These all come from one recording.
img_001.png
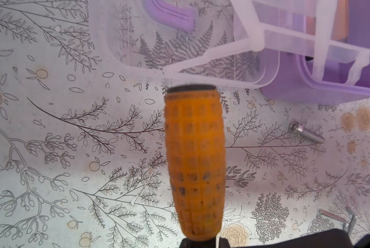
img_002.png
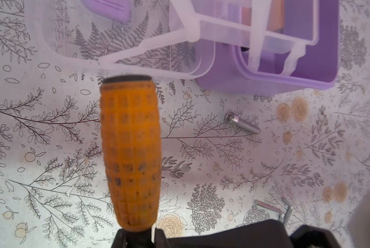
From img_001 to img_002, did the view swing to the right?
yes
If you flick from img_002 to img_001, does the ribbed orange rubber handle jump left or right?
right
